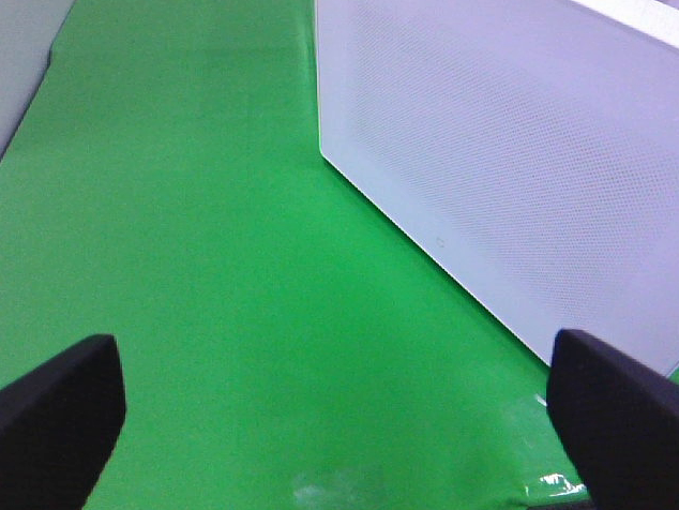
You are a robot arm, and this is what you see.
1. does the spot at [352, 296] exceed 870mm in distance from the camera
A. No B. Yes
A
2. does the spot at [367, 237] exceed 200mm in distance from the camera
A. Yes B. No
A
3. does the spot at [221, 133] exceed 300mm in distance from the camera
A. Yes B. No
A
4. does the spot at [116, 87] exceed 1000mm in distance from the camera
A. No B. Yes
A
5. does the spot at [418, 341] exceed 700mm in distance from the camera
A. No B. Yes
A
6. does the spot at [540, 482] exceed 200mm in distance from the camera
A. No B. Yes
B
